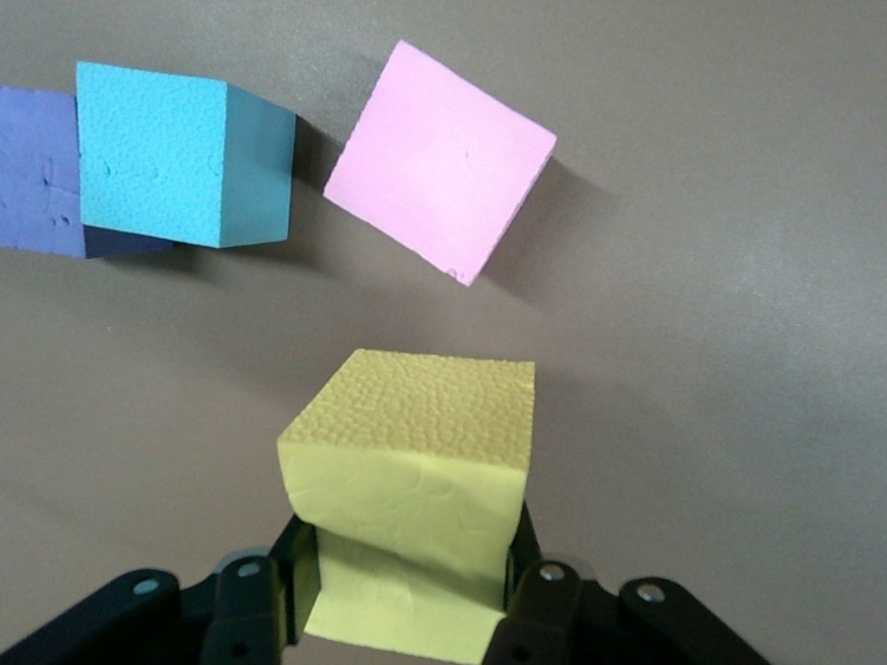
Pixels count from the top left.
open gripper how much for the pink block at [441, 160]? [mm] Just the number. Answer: 64
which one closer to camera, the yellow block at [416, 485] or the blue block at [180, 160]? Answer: yellow block
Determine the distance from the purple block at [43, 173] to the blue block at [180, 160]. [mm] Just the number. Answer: 60
